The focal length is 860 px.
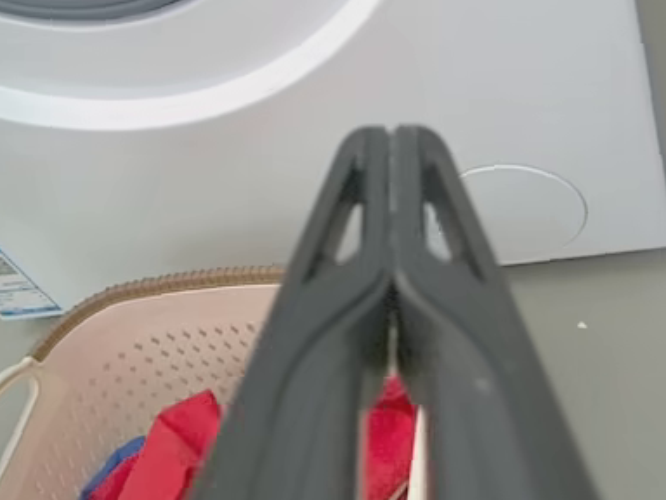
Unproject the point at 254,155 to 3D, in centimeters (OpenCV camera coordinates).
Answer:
(-5.7, -6.7, 60.7)

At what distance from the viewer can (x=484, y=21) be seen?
0.48 metres

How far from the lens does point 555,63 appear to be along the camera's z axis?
1.652 feet

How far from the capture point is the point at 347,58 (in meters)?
0.52

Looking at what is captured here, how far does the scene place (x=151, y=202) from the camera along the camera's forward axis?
0.67m

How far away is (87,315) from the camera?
2.076 ft

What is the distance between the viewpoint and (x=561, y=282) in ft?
2.26

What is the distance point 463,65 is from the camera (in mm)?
514

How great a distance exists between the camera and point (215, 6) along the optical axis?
525mm

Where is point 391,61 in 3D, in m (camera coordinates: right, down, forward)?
(0.035, -0.116, 0.519)

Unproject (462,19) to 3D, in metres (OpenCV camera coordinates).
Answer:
(0.075, -0.134, 0.487)

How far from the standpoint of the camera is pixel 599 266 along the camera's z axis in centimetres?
68.4
